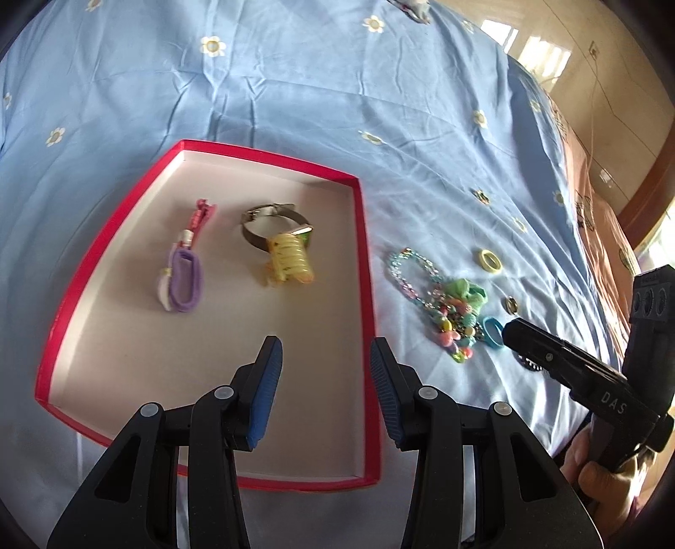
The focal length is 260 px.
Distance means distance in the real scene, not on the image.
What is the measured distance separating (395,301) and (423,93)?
478mm

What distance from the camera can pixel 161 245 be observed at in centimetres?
18.1

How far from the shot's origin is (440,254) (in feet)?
0.893

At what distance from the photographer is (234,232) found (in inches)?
8.32

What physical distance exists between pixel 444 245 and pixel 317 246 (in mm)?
157

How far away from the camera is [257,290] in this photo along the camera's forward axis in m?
0.188

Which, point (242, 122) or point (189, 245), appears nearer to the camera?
point (189, 245)

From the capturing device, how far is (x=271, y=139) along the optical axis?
0.301 m

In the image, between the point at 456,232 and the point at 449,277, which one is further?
the point at 456,232

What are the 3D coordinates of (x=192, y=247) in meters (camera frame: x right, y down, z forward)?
(-0.104, -0.024, 0.185)

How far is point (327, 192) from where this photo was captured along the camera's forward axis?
0.902 feet

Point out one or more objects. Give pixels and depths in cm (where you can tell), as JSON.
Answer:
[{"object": "pink clip", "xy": [196, 222], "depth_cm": 18.8}, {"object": "red-rimmed box", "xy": [363, 253], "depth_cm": 21.3}, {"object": "yellow ring", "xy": [490, 261]}, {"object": "metal watch", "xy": [270, 225], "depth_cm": 22.9}, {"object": "green scrunchie", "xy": [473, 293], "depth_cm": 25.0}, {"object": "gold ring", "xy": [512, 304]}]

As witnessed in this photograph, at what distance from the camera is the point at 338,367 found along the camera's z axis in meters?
0.170

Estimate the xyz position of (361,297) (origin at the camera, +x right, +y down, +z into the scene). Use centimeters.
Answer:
(2.8, 1.5, 19.6)

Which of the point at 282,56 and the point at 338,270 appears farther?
the point at 282,56

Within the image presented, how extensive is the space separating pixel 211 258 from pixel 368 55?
1.604 feet

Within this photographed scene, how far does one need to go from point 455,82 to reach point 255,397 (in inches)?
26.52

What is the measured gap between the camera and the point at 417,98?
0.418m
